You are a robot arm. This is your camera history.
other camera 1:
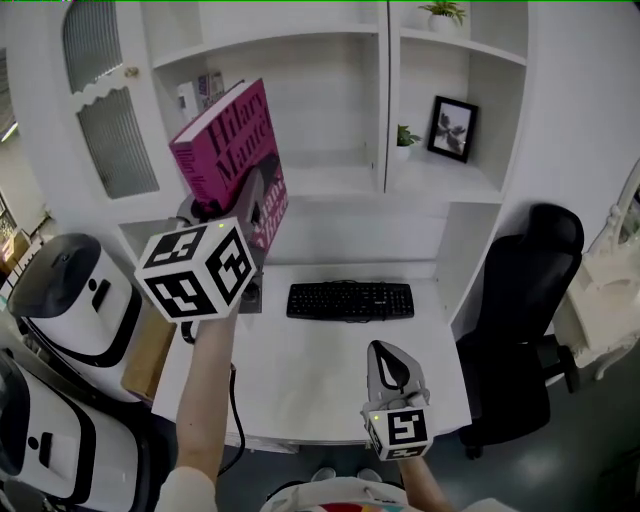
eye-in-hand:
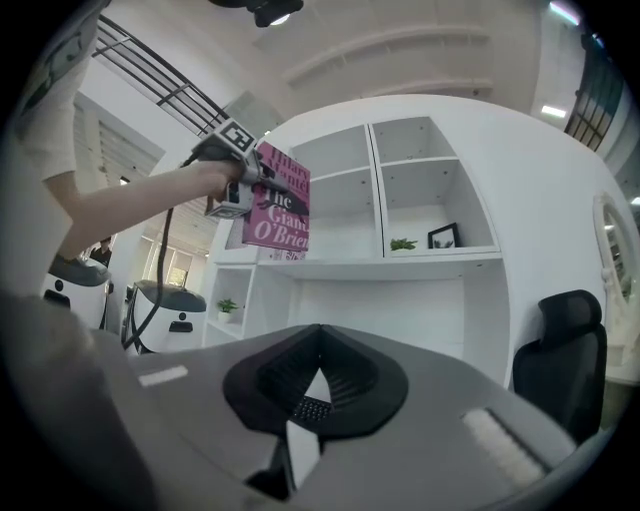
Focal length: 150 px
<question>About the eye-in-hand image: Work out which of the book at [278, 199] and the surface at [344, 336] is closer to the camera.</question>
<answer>the surface at [344, 336]</answer>
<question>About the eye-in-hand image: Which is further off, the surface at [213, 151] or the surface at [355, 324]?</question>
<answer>the surface at [355, 324]</answer>
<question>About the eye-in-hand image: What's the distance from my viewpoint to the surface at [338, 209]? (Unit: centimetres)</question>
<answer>66.4 cm</answer>
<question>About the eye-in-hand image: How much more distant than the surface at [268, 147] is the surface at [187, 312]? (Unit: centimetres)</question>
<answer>47.1 cm</answer>
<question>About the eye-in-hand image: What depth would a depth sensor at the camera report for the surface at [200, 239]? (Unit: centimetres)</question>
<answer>365.3 cm</answer>
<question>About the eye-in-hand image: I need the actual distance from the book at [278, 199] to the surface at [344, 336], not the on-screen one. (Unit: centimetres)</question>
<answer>29.9 cm</answer>
